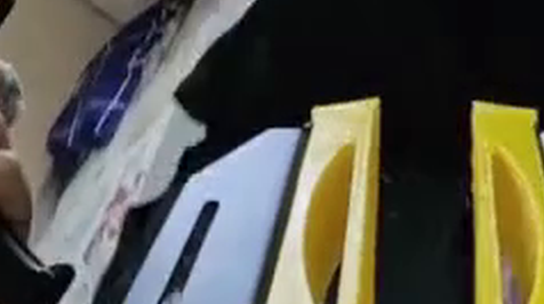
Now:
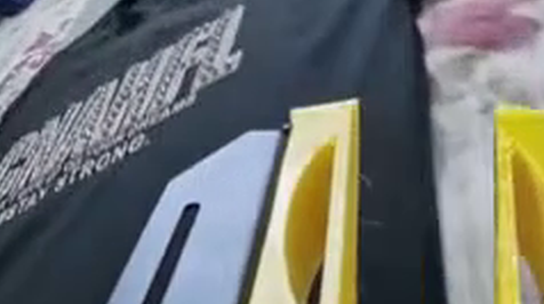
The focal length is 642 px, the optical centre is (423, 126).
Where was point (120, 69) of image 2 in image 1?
out of view
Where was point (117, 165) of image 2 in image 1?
out of view
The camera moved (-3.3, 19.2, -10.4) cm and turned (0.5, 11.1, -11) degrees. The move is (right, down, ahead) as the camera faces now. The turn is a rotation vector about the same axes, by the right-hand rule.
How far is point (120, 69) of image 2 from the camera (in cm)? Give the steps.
Match in image 1: out of view, so can't triangulate
Depth by eye ≈ 65.8 cm
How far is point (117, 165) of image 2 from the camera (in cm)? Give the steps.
Match in image 1: out of view, so can't triangulate
Depth by eye ≈ 49.2 cm
